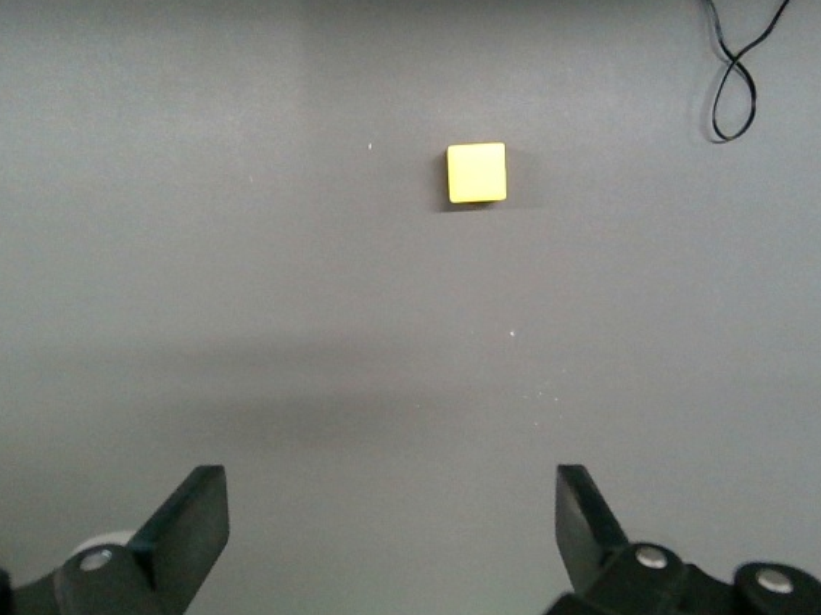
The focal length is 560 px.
- Would you mind estimating how wide the yellow block is?
a. 0.9 inches b. 4.2 inches c. 2.0 inches d. 0.4 inches
- c
- What's the depth to the yellow block?
a. 19.6 inches b. 36.3 inches
- a
